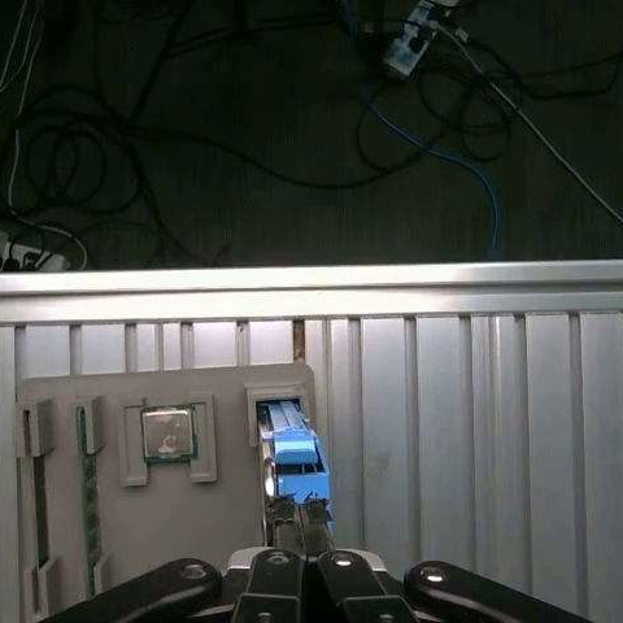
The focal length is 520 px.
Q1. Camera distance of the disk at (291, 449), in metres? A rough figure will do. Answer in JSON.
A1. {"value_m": 0.20}

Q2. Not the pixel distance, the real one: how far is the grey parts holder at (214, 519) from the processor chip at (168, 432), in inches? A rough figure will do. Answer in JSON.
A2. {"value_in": 3}

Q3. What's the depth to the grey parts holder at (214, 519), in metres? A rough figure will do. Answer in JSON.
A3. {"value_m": 0.35}

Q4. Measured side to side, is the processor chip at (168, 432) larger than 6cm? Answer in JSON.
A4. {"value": false}

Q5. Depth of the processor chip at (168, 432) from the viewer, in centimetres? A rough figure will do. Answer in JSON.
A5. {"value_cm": 34}

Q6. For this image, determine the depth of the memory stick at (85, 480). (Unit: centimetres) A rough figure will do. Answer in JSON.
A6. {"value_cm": 33}

